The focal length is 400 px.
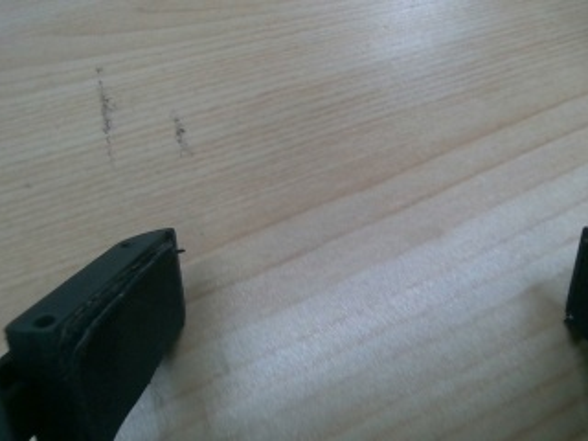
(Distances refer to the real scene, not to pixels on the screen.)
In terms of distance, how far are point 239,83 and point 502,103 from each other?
0.278 ft

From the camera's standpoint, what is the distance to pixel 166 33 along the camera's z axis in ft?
0.483

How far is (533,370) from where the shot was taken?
8.5 cm

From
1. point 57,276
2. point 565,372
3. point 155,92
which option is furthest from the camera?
point 155,92

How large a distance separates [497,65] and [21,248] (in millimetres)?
153

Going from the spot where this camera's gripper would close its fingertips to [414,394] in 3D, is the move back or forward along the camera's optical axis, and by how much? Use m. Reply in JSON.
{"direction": "back", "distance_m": 0.026}

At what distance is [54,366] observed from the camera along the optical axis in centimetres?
5.7

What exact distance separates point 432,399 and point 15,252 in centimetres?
11.2

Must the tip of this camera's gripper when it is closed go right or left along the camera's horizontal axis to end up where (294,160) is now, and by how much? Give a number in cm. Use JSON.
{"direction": "left", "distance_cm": 2.0}

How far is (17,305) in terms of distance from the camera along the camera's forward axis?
0.347 ft

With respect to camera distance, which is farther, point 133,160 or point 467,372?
point 133,160

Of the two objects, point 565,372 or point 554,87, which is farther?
point 554,87

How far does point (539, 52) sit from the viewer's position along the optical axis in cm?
12.8

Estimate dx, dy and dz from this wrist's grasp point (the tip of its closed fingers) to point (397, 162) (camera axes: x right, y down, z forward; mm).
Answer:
(10, -24, 1)

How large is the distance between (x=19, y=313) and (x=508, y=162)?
13.5cm

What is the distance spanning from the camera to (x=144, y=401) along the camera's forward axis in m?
0.092

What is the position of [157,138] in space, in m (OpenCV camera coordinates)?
(-0.041, -0.025, 0.126)

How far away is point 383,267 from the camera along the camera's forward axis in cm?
10.0

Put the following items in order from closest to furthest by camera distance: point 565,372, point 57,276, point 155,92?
1. point 565,372
2. point 57,276
3. point 155,92

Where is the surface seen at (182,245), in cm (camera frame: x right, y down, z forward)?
(-2.9, 0.7, 10.8)

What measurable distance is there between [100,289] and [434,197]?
0.082 metres

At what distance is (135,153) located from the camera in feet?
0.407

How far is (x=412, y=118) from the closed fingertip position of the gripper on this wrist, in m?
0.043

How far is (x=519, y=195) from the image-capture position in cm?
10.5

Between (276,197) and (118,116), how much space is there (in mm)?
60

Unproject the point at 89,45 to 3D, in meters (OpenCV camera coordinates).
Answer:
(-0.072, -0.062, 0.148)

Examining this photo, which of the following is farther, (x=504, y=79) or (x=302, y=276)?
(x=504, y=79)
